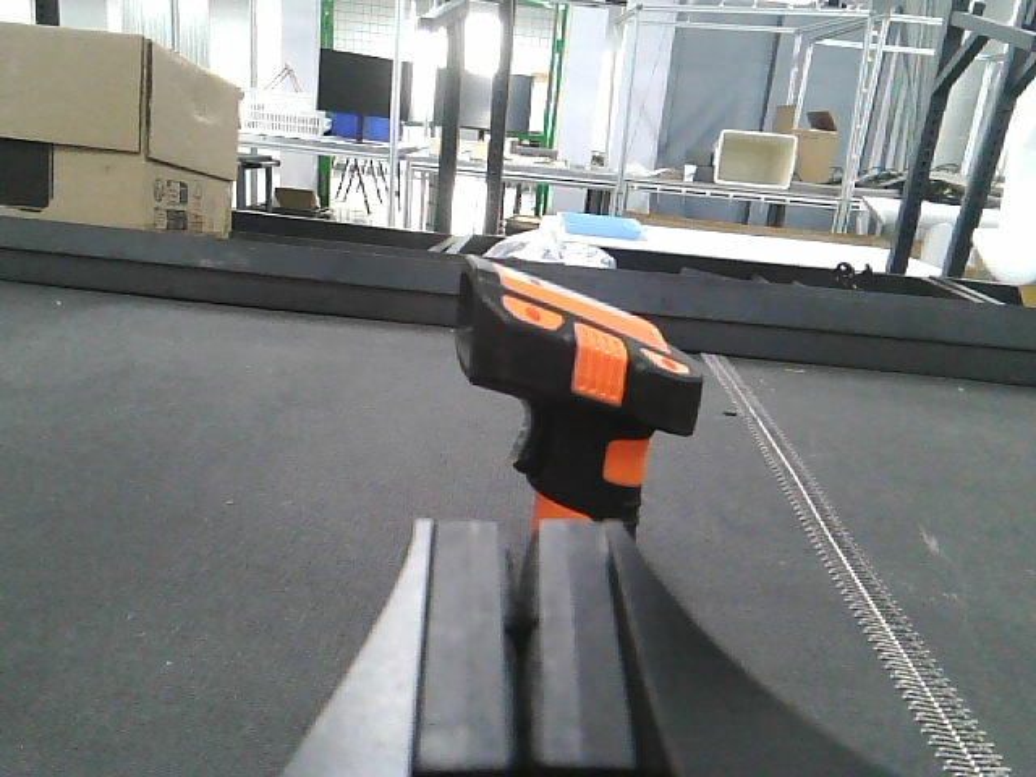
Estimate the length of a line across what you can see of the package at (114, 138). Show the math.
True span ≈ 22.0 cm
Edge pixels: (107, 225), (123, 34)
Span in pixels = sqrt((123 - 107)^2 + (225 - 34)^2) = 192 px
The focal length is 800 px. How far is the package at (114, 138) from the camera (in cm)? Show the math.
Distance from the camera = focal length * true span / span in pixels = 800 * 22.0 / 192 = 91.7 cm
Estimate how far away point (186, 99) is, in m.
1.01
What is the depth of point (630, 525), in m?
0.33
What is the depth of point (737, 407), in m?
0.74
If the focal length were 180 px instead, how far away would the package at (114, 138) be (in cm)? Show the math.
Distance from the camera = focal length * true span / span in pixels = 180 * 22.0 / 192 = 20.6 cm
